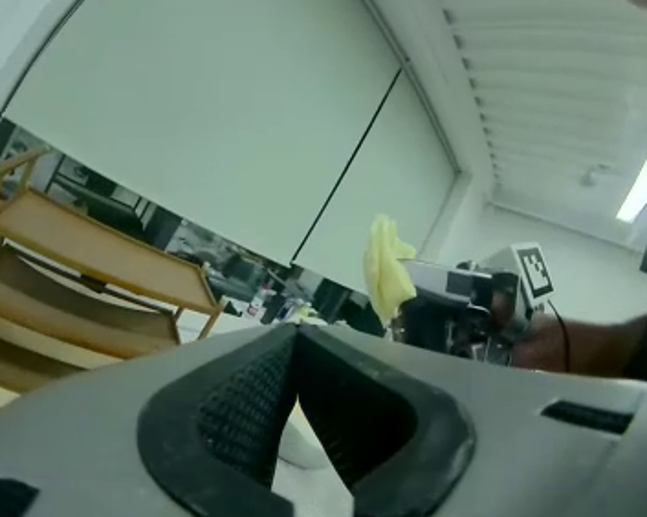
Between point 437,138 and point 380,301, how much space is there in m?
2.806

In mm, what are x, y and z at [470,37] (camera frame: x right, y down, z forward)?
(1201, -1613, 1591)

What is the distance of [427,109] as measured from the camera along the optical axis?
7.271 ft

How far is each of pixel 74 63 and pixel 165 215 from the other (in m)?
0.814

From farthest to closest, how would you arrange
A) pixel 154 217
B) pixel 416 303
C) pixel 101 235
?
pixel 154 217
pixel 101 235
pixel 416 303

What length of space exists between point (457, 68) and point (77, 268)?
267.4cm

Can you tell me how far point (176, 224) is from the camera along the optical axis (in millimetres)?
1264

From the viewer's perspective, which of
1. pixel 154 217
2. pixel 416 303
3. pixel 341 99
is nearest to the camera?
pixel 416 303

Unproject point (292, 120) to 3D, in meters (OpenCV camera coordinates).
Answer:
(-0.164, -0.766, 1.397)

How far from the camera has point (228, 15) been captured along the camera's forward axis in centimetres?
91.3

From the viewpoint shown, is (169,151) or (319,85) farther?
(319,85)

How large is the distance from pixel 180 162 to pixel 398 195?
1.858 metres

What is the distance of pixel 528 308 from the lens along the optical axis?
238 millimetres

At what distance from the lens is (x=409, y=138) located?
220.6 cm

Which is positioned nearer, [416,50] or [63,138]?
[63,138]

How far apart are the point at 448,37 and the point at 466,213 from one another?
6.798 feet

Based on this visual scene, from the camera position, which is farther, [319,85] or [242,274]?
[242,274]

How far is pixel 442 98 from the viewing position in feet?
6.746

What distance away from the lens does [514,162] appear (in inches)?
109.54

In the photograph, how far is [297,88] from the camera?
1.332 metres

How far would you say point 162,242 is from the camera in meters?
1.256

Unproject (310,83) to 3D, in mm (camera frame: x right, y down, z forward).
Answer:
(-56, -994, 1371)

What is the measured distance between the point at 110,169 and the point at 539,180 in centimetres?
396.9
